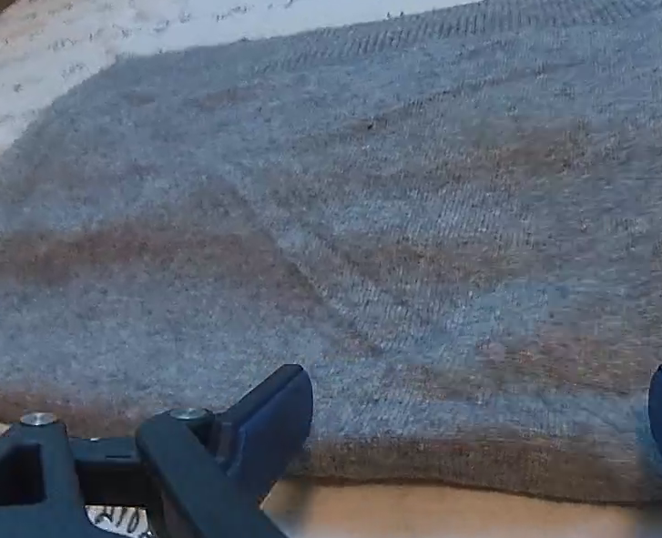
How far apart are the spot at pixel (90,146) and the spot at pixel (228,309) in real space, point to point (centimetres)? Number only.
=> 15.9
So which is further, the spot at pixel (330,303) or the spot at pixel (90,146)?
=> spot at pixel (90,146)
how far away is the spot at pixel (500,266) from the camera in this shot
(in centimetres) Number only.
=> 20.6
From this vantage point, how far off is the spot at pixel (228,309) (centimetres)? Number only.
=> 23.7
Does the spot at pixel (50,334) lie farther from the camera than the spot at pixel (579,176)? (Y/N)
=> Y.
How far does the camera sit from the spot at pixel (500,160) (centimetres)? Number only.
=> 23.1
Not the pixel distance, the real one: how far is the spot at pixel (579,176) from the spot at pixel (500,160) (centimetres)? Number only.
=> 2.9
